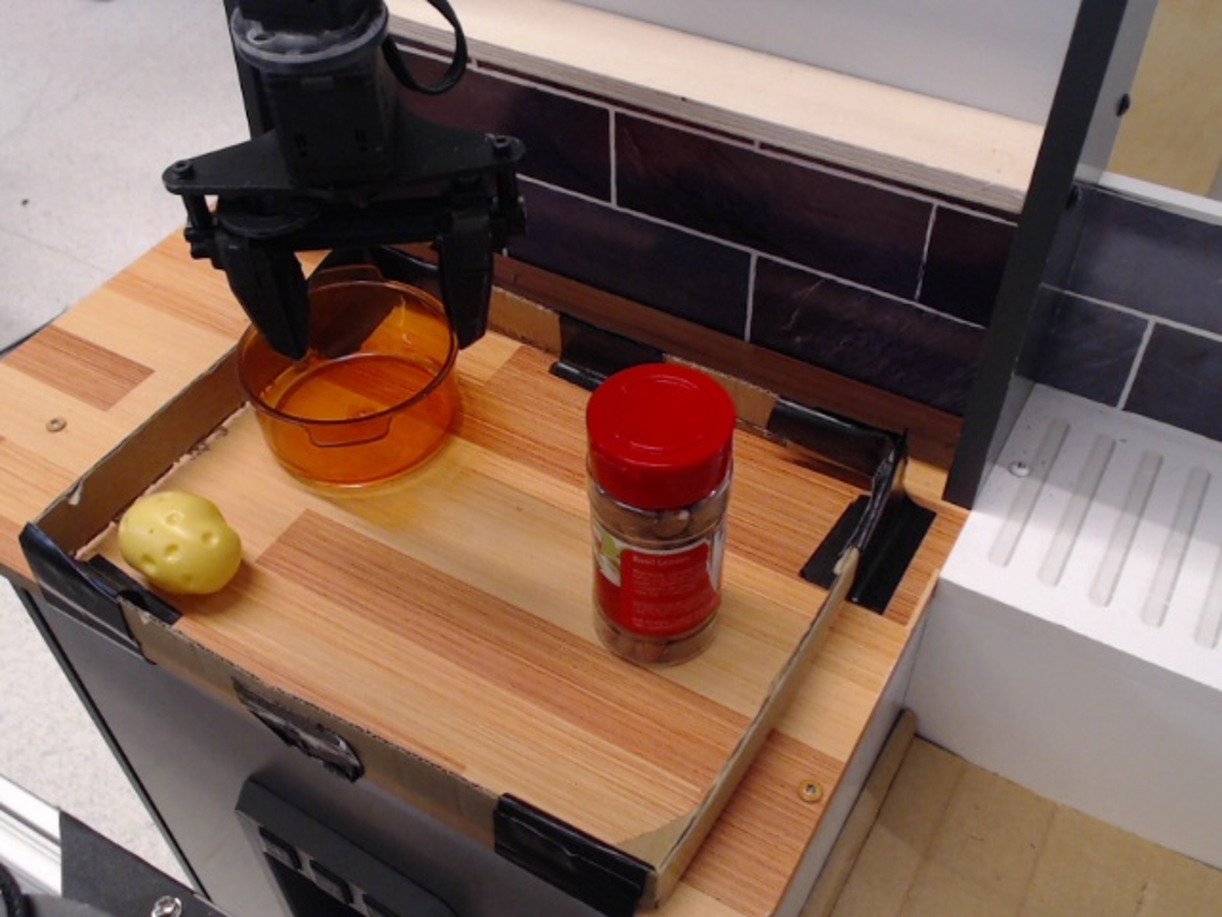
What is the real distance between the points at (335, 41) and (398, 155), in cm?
4.9
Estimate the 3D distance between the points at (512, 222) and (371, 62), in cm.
6.4
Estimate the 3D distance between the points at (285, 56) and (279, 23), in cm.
1.0
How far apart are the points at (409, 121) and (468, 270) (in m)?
0.05
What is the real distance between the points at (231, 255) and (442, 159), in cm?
6.8
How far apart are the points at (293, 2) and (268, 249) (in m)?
0.08
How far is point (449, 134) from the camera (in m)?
0.34
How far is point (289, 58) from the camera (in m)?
0.29
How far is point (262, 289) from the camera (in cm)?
35.0
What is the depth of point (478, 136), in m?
0.34
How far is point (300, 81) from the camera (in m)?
0.30
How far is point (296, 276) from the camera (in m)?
0.38
